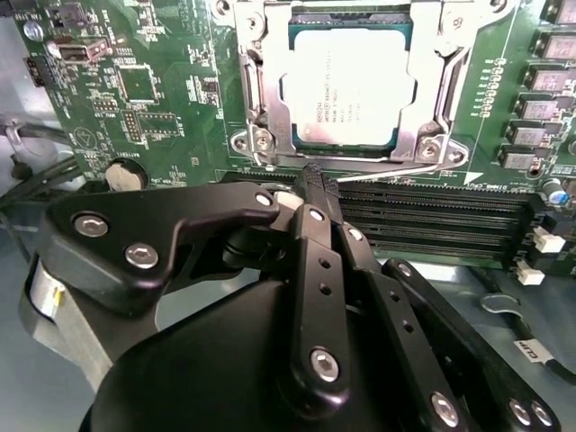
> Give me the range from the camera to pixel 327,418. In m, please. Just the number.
0.061
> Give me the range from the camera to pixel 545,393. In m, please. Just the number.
0.136
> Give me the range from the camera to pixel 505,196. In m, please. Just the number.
0.153
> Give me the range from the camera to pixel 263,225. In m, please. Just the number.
0.109
